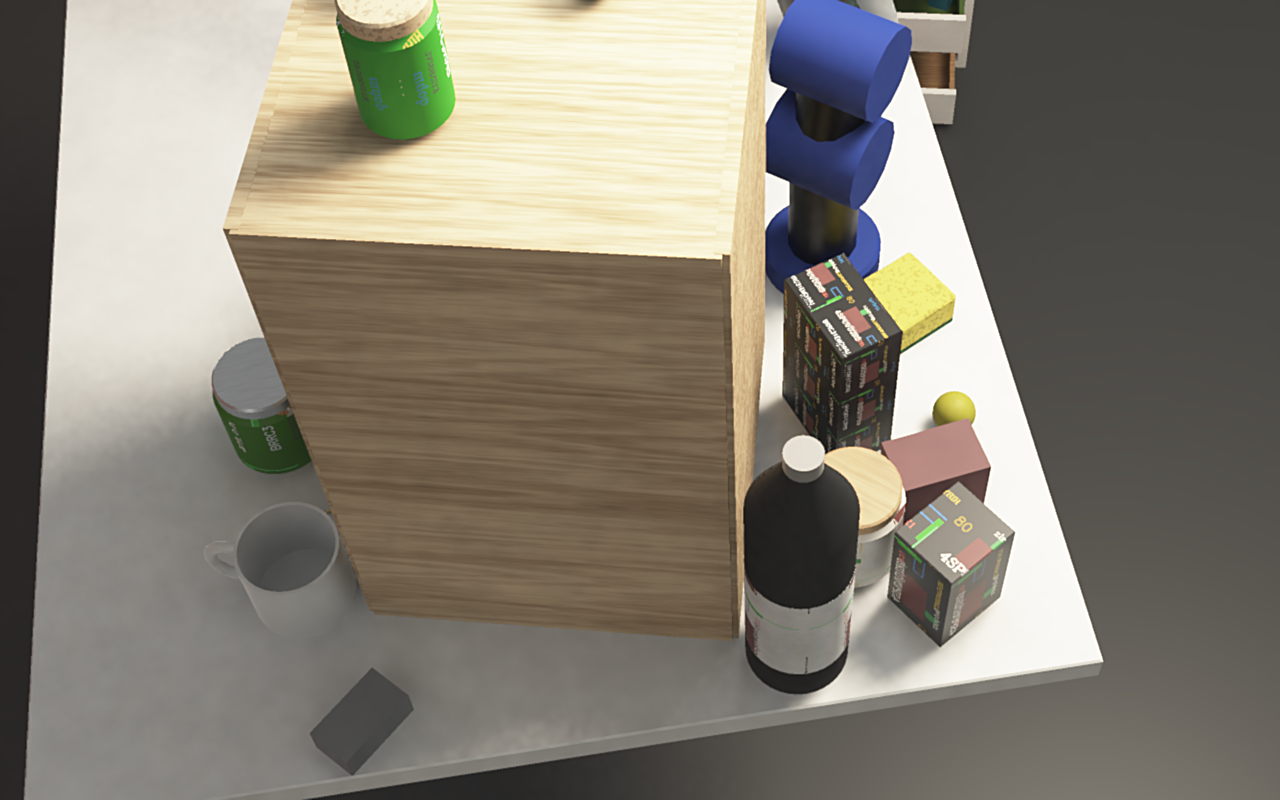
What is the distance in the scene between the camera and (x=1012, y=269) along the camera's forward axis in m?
2.94

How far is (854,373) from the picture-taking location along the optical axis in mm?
1528

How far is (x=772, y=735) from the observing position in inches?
98.86

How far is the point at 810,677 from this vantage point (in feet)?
4.92

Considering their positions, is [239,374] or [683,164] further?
[239,374]

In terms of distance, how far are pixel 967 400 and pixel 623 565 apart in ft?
1.25

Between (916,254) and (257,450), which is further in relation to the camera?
(916,254)

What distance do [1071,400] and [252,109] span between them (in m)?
1.41

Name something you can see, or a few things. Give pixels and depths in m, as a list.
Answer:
- bottle (799, 569): 1.346 m
- jar (257, 409): 1.593 m

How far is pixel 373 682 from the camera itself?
4.995 ft

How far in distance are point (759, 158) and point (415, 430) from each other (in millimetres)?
346

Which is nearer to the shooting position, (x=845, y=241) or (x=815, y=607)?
(x=815, y=607)

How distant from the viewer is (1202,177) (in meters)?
3.03

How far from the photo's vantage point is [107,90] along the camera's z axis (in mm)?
1972

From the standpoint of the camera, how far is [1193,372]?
110.67 inches

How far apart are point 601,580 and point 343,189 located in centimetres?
45.8

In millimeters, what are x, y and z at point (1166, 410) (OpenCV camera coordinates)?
(808, 16, 2775)

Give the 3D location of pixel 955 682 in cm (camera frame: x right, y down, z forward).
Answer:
(26.6, 23.8, 152.5)
